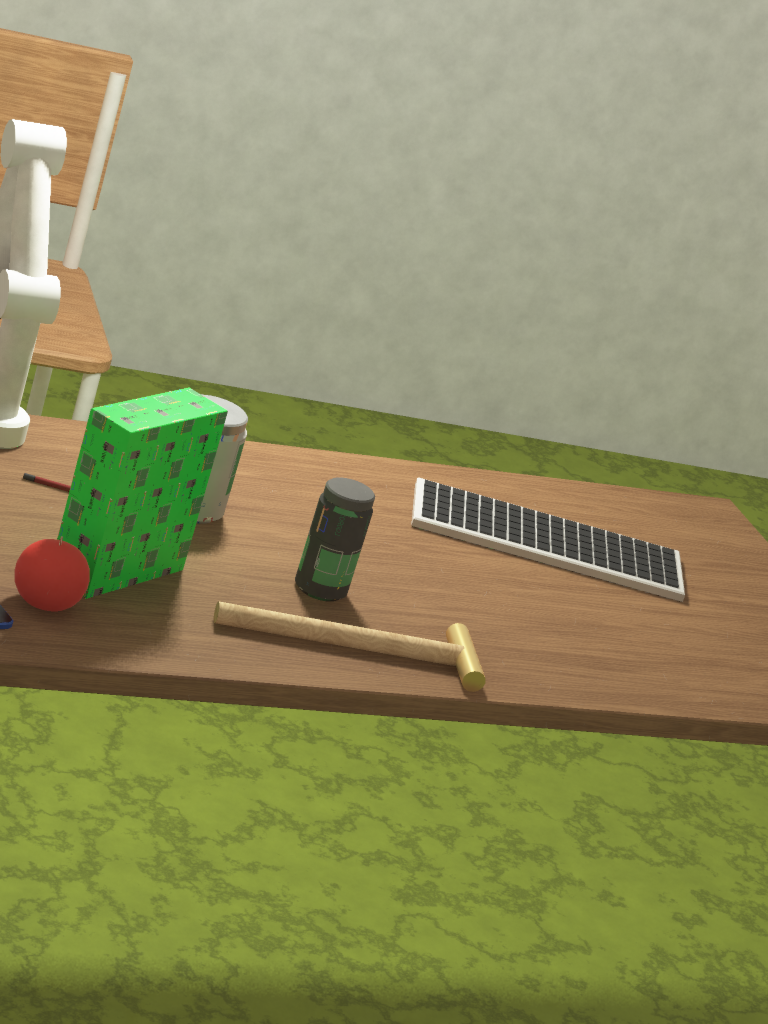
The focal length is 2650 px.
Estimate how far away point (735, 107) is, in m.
5.542
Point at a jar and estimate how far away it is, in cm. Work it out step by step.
Pixel: (335, 539)
Edges: (317, 599), (353, 480)
Size in pixels = √((353 - 317)² + (599 - 480)²) = 124 px
Actual size ≈ 14.4 cm
Depth = focal length · actual size / size in pixels = 2650 · 14.4 / 124 = 307.7 cm
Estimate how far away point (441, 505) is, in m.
3.371
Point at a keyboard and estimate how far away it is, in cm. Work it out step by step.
Pixel: (547, 539)
Edges: (414, 501), (682, 577)
Size in pixels = √((682 - 414)² + (577 - 501)²) = 279 px
Actual size ≈ 35.6 cm
Depth = focal length · actual size / size in pixels = 2650 · 35.6 / 279 = 338.1 cm
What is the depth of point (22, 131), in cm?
314.5
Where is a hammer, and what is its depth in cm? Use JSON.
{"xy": [363, 638], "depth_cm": 297.3}
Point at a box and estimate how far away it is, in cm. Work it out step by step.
Pixel: (141, 486)
Edges: (108, 591), (164, 393)
Size in pixels = √((164 - 108)² + (591 - 393)²) = 206 px
Actual size ≈ 22.7 cm
Depth = focal length · actual size / size in pixels = 2650 · 22.7 / 206 = 292.0 cm
